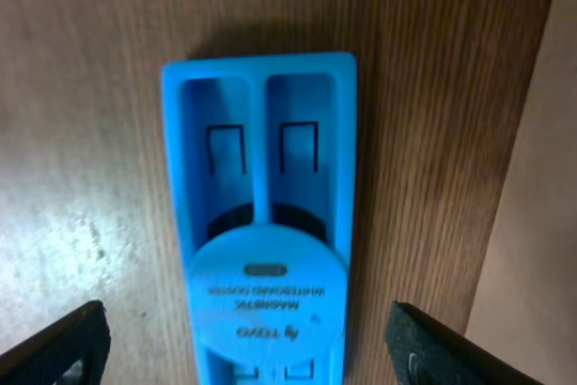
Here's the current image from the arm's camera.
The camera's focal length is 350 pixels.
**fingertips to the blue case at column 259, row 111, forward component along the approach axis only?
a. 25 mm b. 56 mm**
a

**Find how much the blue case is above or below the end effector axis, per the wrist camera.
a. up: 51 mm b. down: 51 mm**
a

